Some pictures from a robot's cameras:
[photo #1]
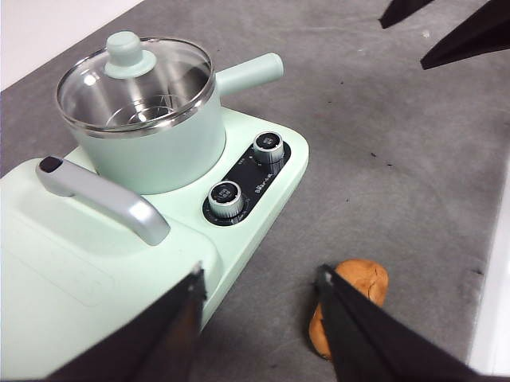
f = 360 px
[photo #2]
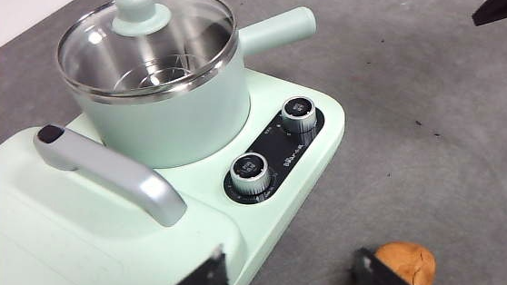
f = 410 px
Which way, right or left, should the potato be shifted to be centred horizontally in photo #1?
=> left
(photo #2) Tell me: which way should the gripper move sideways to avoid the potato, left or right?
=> left
